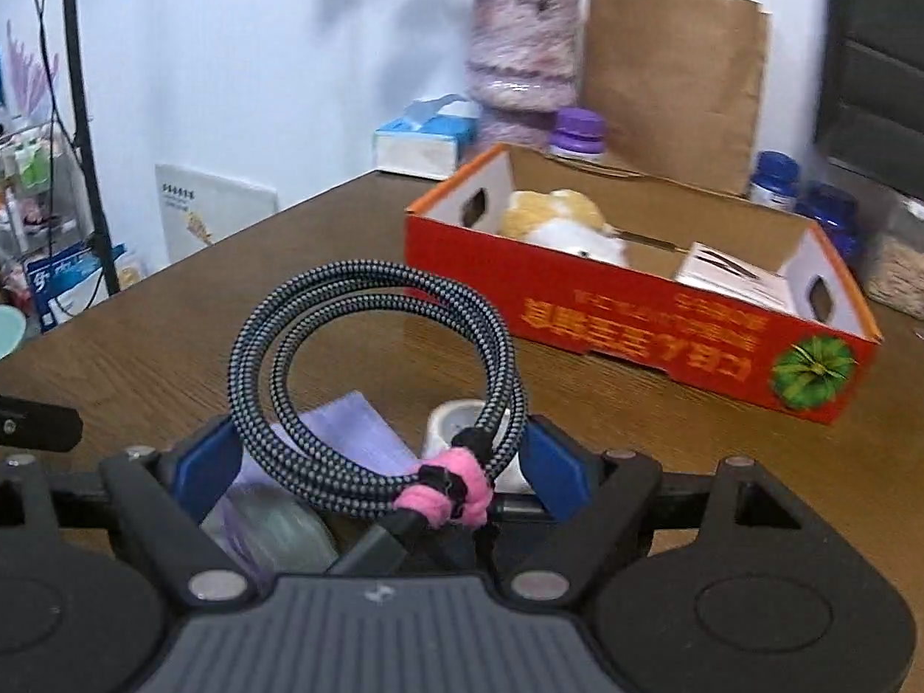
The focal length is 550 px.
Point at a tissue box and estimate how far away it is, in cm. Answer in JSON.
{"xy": [431, 150], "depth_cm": 61.6}
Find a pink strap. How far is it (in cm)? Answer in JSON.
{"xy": [422, 500], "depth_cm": 11.0}
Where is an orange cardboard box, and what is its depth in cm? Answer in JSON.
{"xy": [804, 363], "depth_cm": 25.9}
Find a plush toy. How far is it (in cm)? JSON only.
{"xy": [565, 220], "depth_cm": 40.2}
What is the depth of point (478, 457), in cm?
12.5
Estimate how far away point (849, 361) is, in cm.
24.1
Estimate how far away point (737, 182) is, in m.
0.50
